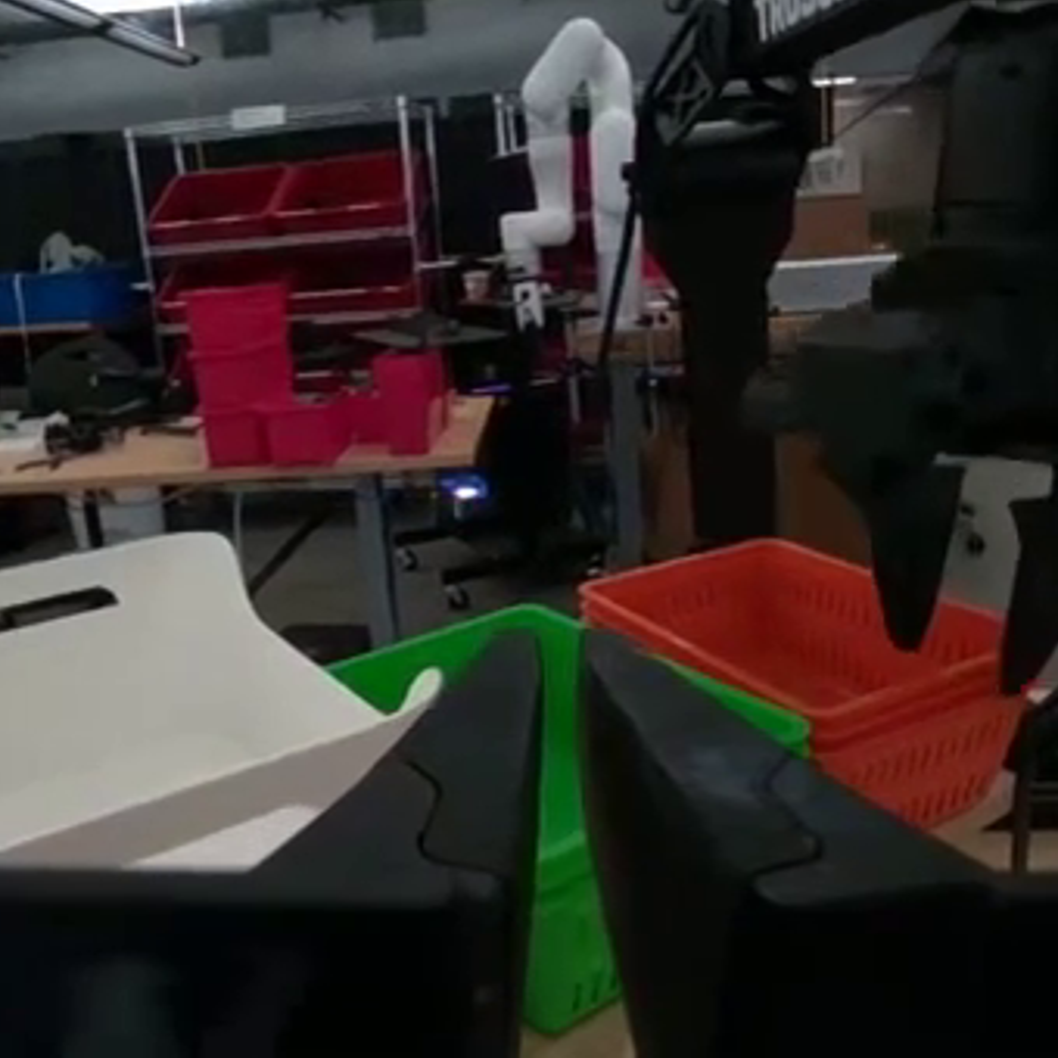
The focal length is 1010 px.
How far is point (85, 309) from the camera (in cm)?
414.0
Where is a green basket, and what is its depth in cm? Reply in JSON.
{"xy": [574, 975], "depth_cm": 29.0}
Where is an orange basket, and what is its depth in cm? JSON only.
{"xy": [760, 611], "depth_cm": 49.8}
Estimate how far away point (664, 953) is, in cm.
7.6
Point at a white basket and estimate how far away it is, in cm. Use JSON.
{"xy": [116, 735], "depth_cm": 37.7}
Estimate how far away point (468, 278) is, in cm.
349.1
